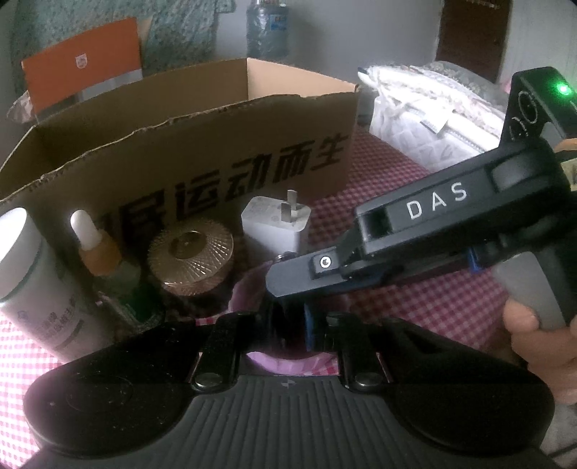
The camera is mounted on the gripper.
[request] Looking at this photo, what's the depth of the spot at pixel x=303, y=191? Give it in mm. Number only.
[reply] 233
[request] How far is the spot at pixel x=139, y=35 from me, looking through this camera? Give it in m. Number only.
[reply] 0.625
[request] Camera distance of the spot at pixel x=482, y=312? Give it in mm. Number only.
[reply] 170
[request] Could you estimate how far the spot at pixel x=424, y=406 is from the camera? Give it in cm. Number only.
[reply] 4.4
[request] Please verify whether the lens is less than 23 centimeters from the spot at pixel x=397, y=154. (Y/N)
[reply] N.
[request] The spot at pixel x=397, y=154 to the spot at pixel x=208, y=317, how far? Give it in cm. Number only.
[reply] 30.8
